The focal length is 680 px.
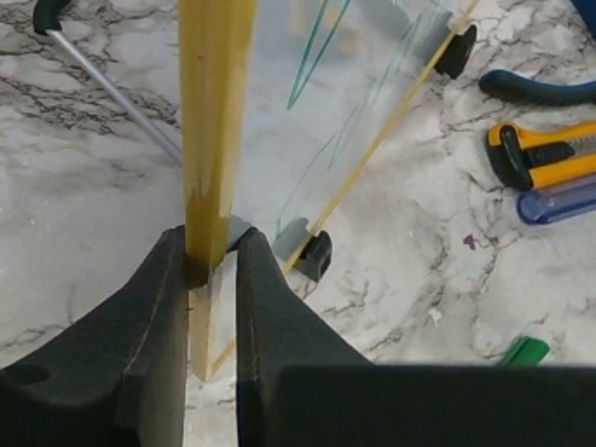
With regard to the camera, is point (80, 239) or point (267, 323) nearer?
point (267, 323)

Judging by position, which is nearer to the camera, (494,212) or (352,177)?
(352,177)

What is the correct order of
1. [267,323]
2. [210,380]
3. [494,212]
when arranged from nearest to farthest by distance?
[267,323], [210,380], [494,212]

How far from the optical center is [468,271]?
0.38m

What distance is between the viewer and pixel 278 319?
0.10 metres

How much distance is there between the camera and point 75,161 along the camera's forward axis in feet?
0.91

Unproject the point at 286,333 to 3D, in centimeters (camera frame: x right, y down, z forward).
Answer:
(-0.2, 1.4, 9.1)

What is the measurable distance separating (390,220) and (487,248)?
0.07 meters

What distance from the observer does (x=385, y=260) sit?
1.150ft

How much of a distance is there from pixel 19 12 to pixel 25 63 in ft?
0.07

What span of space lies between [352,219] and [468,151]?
0.09 meters

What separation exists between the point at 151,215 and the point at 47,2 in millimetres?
101

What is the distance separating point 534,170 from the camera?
0.38 meters

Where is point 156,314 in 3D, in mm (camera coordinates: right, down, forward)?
(-20, 13, 96)

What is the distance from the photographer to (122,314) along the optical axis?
96mm

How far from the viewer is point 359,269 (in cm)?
34.3

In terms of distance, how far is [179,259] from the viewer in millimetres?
126

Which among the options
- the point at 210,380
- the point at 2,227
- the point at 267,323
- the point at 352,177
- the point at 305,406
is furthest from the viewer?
the point at 352,177

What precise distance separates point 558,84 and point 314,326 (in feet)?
1.23

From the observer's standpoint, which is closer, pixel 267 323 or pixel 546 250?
pixel 267 323

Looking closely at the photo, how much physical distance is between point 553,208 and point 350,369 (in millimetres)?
381

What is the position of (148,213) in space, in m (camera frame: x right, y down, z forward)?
(-0.065, -0.004, 0.291)

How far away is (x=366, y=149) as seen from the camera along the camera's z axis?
0.36 metres
